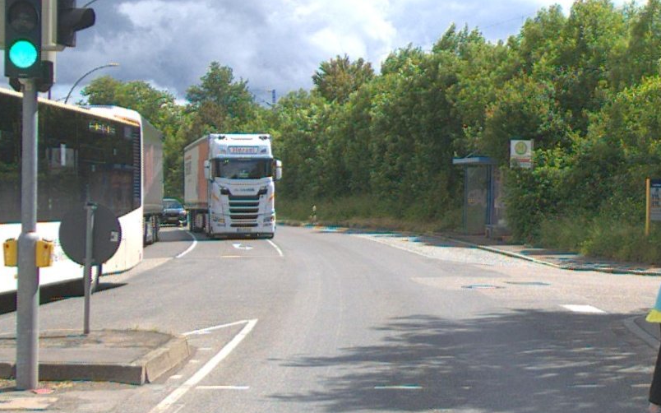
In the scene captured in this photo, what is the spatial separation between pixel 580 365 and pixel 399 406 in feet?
9.30

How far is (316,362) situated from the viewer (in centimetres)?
1252

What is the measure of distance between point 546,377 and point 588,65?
37.1 metres

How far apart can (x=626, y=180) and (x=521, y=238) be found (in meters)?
5.63

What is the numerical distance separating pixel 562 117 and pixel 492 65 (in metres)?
10.7

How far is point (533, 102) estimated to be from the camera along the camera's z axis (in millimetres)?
45547

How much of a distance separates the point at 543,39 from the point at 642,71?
1056 centimetres

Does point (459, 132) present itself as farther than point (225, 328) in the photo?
Yes

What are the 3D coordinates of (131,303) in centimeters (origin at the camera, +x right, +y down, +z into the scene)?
(-290, 137, 2014)

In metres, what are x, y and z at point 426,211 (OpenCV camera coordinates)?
(4.67, 0.25, 64.59)

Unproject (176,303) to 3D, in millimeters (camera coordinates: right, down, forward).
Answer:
(-2241, 1369, 20094)

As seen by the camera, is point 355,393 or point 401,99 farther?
point 401,99

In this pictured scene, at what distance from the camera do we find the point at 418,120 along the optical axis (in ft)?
206

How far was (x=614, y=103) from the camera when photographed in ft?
141

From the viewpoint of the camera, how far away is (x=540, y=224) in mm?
43713

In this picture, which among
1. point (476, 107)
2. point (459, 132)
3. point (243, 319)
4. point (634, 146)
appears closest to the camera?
point (243, 319)

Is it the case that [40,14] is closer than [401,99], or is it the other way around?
[40,14]

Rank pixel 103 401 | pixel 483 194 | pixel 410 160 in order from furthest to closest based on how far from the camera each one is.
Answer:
1. pixel 410 160
2. pixel 483 194
3. pixel 103 401

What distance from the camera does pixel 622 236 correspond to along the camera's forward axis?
118ft

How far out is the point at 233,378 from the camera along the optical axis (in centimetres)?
1121

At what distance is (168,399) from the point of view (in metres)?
10.2

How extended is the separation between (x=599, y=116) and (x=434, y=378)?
3509 centimetres

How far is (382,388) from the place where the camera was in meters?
10.7
